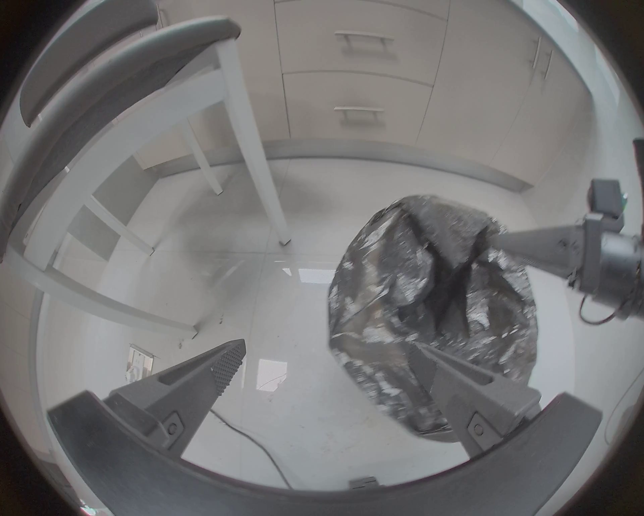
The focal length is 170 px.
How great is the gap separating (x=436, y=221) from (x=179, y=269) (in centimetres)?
63.8

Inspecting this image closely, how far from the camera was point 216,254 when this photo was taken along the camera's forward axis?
463mm

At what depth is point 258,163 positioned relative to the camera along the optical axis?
252 mm

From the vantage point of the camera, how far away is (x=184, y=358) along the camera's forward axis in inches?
12.68

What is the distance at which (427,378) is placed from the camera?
0.07 meters

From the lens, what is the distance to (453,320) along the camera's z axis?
217 mm

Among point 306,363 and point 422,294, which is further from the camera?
point 306,363

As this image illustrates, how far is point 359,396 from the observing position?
0.29 m

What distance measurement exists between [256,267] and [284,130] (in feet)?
1.58

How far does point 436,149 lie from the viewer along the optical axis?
0.52 m

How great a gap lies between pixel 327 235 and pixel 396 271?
0.32 m

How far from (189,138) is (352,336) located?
24.63 inches

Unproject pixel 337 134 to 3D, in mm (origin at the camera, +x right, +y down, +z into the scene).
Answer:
(56, -435, 531)

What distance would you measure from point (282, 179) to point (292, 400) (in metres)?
0.67

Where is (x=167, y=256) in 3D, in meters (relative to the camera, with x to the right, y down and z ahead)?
(-0.520, -0.009, 0.467)

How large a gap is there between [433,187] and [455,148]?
186 mm

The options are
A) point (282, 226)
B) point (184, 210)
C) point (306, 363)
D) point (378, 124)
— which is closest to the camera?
point (306, 363)

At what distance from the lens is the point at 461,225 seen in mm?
191

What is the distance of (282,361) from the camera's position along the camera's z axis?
330 mm

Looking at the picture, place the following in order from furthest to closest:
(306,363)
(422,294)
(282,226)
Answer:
1. (282,226)
2. (306,363)
3. (422,294)

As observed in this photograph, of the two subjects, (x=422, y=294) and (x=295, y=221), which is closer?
(x=422, y=294)

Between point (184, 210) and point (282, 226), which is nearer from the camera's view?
point (282, 226)

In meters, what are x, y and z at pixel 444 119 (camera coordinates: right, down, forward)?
(0.418, -0.471, 0.410)
